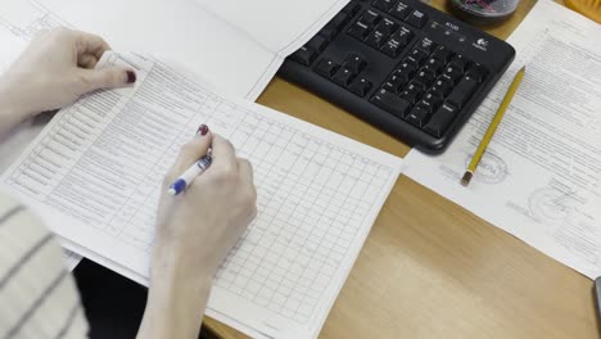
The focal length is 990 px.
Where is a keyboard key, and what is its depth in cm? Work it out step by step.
Pixel: (391, 103)
Endpoints: (374, 95), (407, 109)
Size in pixels = sqrt((407 - 374)^2 + (109 - 95)^2) = 36 px
Real size: about 4.3 cm
Distance = focal length * real size / size in pixels = 990 * 4.3 / 36 = 118.2 cm
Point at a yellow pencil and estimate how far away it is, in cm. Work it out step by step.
Pixel: (492, 129)
Endpoints: (464, 185), (524, 66)
Size in pixels = sqrt((524 - 464)^2 + (185 - 66)^2) = 133 px
Real size: about 15.6 cm
Distance = focal length * real size / size in pixels = 990 * 15.6 / 133 = 116.1 cm
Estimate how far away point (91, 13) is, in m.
1.259
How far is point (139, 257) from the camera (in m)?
1.057
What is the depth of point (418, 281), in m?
1.075
